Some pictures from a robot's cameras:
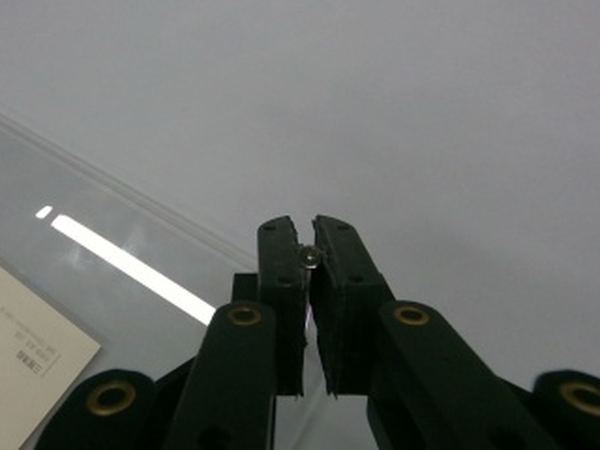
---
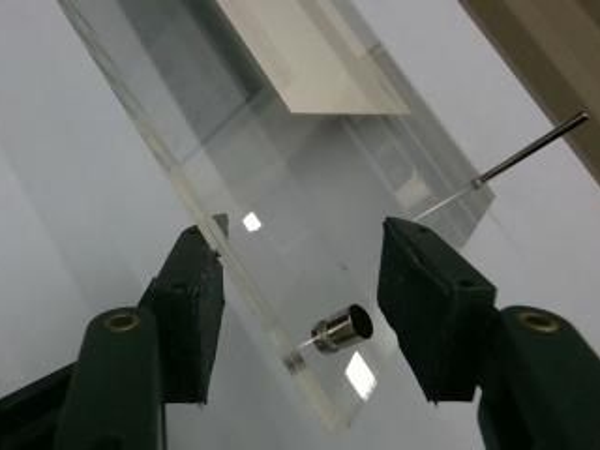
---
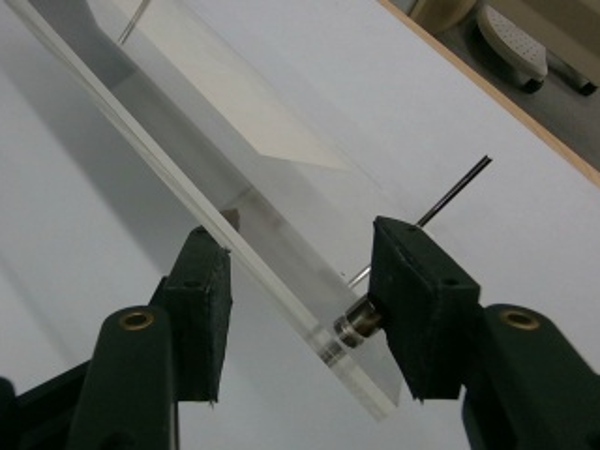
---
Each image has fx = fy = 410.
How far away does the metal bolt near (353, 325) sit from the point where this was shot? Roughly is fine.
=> 94 mm
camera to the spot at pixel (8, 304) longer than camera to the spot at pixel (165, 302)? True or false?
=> true
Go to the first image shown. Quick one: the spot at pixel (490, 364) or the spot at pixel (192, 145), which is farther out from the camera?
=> the spot at pixel (192, 145)
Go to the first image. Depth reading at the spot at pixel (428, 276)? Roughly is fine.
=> 158 mm
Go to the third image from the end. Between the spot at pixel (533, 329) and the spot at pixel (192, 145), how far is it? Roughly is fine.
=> 153 mm
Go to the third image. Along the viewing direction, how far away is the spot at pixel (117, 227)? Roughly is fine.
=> 230 mm
